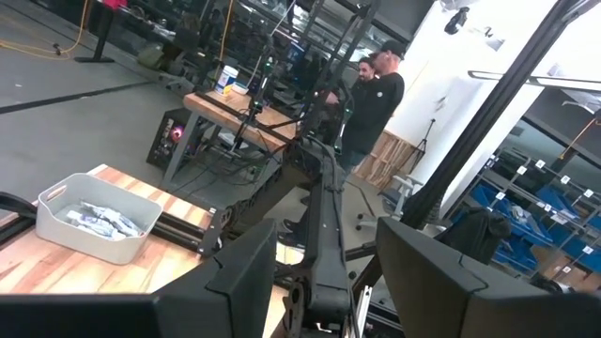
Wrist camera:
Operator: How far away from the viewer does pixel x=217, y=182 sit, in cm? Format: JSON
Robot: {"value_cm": 280.0}
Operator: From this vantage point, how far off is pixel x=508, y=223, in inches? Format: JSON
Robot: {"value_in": 74.5}
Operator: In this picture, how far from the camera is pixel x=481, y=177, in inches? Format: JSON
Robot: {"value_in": 188.0}
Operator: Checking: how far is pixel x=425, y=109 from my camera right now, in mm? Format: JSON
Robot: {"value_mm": 4961}
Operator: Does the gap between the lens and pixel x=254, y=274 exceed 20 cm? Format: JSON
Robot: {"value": false}
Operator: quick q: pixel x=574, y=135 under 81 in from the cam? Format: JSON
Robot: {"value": false}
